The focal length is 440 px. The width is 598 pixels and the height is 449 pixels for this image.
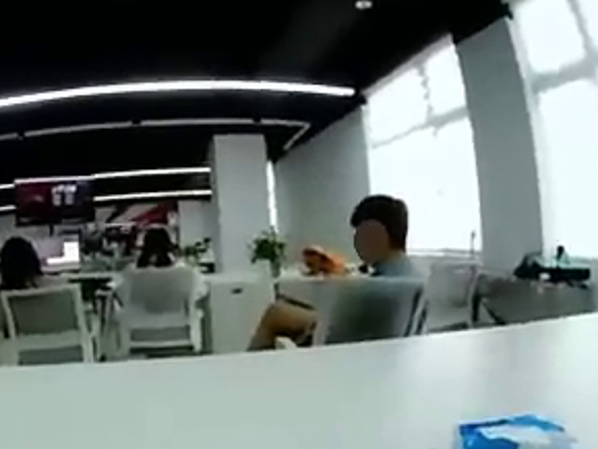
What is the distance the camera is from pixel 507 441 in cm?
31.2

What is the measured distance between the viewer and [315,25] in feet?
13.335

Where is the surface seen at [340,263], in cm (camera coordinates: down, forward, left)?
(30.7, 351.9, -33.5)

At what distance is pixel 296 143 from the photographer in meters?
6.734

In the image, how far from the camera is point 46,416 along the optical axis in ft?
1.785

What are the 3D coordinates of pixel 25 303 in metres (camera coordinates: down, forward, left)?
(0.441, 2.246, 1.638)

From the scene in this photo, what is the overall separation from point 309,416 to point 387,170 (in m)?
4.846

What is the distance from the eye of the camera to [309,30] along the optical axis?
412.8 cm

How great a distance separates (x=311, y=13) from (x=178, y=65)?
1.587m

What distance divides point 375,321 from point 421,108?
349.8cm

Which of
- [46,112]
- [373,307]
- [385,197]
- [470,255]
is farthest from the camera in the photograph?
[46,112]

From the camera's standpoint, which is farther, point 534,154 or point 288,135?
point 288,135

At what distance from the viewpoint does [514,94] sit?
315.0cm

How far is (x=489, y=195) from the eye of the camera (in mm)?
3523

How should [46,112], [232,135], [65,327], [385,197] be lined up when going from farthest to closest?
[232,135] > [46,112] > [65,327] > [385,197]

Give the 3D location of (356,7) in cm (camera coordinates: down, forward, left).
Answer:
(-202.2, 372.5, -64.2)

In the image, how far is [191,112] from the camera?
5.535 metres

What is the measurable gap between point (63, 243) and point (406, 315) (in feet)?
10.350

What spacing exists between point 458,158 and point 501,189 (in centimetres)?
76.7

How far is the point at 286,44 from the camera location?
437.5cm

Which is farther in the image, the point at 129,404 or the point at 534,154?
the point at 534,154

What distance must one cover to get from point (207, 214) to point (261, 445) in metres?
5.422

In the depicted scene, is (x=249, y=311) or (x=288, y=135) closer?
(x=249, y=311)
